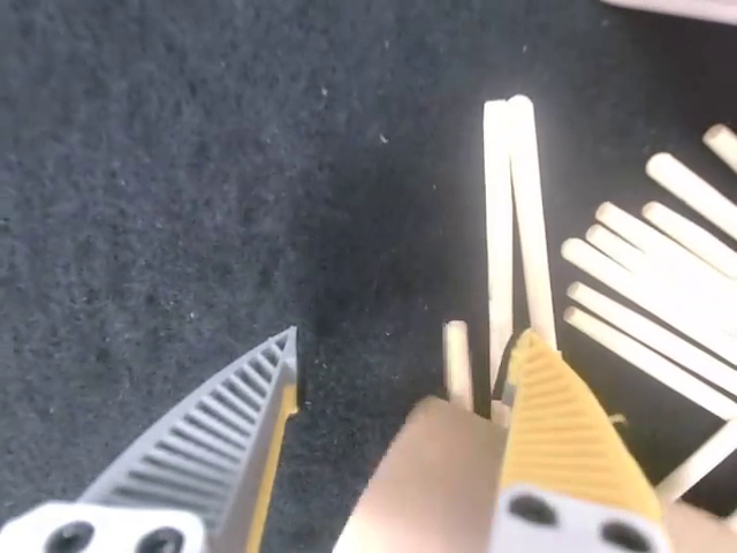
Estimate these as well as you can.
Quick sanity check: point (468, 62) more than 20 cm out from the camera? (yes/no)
no
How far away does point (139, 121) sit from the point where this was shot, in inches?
approximately 5.1 in
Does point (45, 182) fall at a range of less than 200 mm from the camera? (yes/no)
yes
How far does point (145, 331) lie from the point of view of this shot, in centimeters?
approximately 14.9 cm
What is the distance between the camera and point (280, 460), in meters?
approximately 0.162 m
